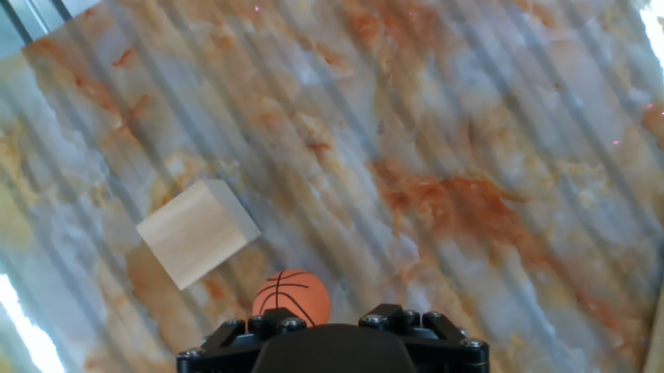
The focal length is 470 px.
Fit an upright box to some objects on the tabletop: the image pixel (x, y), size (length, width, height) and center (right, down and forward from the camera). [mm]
beige wooden block: [200, 228], [68, 58, 63], [-100, 34, 376] mm

